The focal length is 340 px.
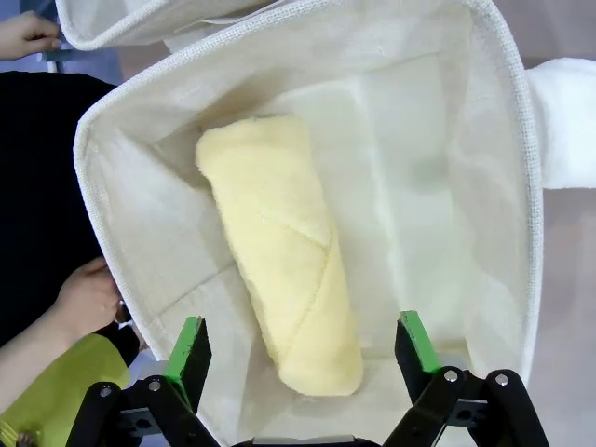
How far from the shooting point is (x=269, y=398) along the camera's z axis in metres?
0.265

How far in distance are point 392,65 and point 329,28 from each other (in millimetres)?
98

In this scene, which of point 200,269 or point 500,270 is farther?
point 200,269

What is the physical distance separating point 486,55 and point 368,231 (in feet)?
0.559

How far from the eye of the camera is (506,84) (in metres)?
0.101

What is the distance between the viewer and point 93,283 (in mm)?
380

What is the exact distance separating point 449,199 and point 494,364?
0.123 metres

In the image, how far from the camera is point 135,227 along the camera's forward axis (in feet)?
0.640

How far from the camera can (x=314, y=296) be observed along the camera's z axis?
0.743ft

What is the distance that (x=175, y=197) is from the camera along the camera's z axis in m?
0.228

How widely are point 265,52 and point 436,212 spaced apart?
0.557 feet

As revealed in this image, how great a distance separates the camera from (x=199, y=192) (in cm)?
24.8

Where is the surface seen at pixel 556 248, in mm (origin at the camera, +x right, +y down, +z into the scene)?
(219, 16, 226)

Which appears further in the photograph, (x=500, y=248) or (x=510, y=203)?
(x=500, y=248)

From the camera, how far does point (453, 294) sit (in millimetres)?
260

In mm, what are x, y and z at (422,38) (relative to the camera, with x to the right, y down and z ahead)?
(66, -101, 151)

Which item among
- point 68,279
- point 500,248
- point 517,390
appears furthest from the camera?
point 68,279

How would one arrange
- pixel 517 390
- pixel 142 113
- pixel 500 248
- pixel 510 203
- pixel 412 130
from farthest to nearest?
1. pixel 412 130
2. pixel 142 113
3. pixel 500 248
4. pixel 510 203
5. pixel 517 390

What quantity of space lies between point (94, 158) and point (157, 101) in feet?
0.159

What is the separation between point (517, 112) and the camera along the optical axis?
99 mm

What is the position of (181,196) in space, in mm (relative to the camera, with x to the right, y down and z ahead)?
(-83, -24, 232)

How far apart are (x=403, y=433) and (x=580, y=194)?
0.257 metres

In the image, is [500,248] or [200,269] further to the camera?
[200,269]
